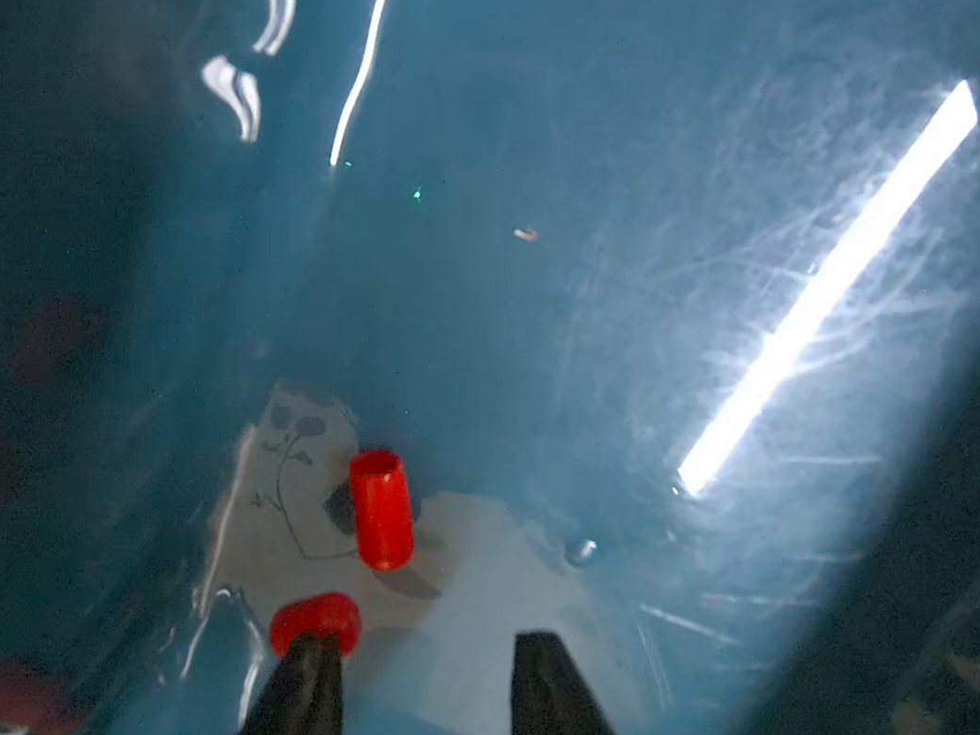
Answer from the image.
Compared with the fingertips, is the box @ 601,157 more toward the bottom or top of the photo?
The box @ 601,157 is closer to the top edge than the fingertips.
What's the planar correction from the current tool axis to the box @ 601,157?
It's 0.028m to the right and 0.063m up in the gripper's frame.
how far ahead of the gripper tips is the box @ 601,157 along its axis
0.036m in the pointing direction.
